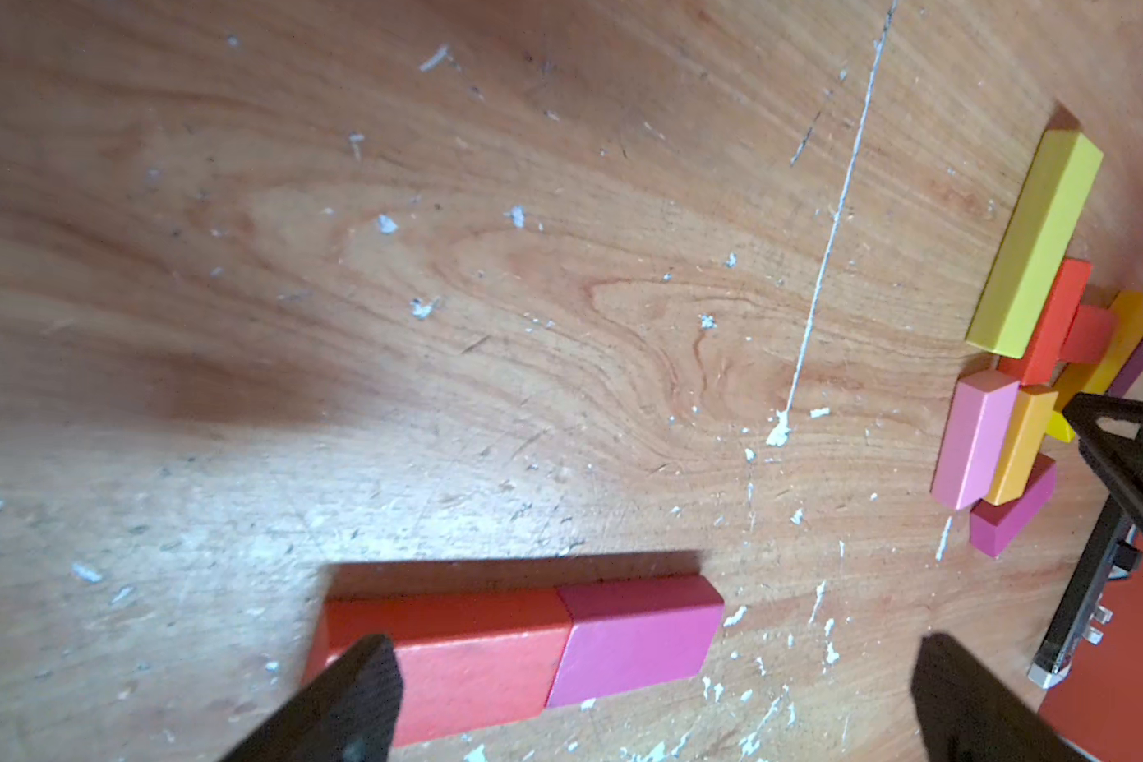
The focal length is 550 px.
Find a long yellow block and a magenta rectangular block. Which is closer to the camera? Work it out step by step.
Long yellow block: pixel (1090, 379), depth ≈ 31.1 cm
Magenta rectangular block: pixel (986, 393), depth ≈ 24.7 cm
Depths: 24.7 < 31.1
Answer: magenta rectangular block
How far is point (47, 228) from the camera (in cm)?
8.5
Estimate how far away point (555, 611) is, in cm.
15.3
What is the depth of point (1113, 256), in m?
0.311
